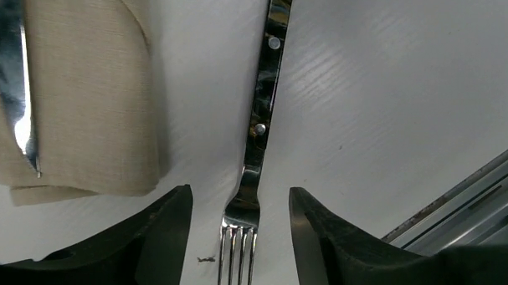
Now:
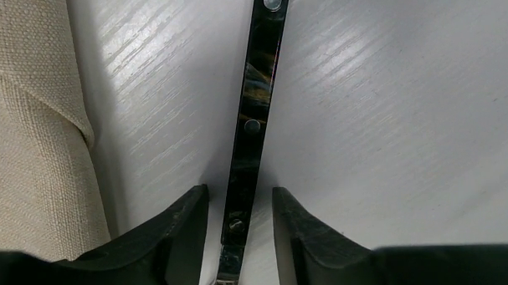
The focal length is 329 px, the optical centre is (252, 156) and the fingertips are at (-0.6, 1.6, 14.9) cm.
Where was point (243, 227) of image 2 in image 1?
[265, 131]
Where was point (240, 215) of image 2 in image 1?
[263, 121]
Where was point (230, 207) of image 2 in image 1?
[255, 113]
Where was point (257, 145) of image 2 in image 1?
[278, 59]
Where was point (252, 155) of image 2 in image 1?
[272, 68]
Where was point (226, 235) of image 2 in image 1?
[249, 138]
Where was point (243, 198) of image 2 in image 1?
[265, 105]
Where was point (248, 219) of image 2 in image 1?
[269, 125]
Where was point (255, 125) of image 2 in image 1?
[276, 42]
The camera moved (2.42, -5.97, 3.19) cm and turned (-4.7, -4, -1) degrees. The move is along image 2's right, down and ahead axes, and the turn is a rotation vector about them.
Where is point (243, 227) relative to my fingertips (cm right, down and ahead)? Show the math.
In image 1: (265, 131)
Lens distortion: small
Corrected for the turn = (265, 131) rotated by (4.7, 4, 1) degrees = (289, 104)
Shift in y = 104 − 227 = -123 px
Pixels from centre = 104 − 156 = -52 px
Depth = (focal length × move down − pixels from centre × move ahead) / shift = (329 × (-5.97) − (-52) × 3.19) / (-123) = (-1964.13 − (-165.88)) / (-123) = -1798.25 / (-123) = 14.6 cm
Right of the camera = (x − centre x) × depth / focal length = (243 − 252) × 14.6 / 329 = -0.4 cm
Down from the camera = (y − centre y) × depth / focal length = (227 − 156) × 14.6 / 329 = 3.2 cm
From the fingertips = (right, down, depth) − fingertips = (-0.4, 3.2, 14.6) − (-0.6, 1.6, 14.9) = (0.2, 1.6, -0.3) cm
Would closing now pinch that exact spot? yes
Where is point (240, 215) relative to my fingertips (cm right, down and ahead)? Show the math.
In image 1: (263, 121)
Lens distortion: small
Corrected for the turn = (263, 121) rotated by (4.7, 4, 1) degrees = (287, 94)
Shift in y = 94 − 215 = -121 px
Pixels from centre = 94 − 156 = -62 px
Depth = (focal length × move down − pixels from centre × move ahead) / shift = (329 × (-5.97) − (-62) × 3.19) / (-121) = (-1964.13 − (-197.78)) / (-121) = -1766.35 / (-121) = 14.6 cm
Right of the camera = (x − centre x) × depth / focal length = (240 − 252) × 14.6 / 329 = -0.5 cm
Down from the camera = (y − centre y) × depth / focal length = (215 − 156) × 14.6 / 329 = 2.6 cm
From the fingertips = (right, down, depth) − fingertips = (-0.5, 2.6, 14.6) − (-0.6, 1.6, 14.9) = (0.1, 1.0, -0.3) cm
Would closing now pinch that exact spot? yes
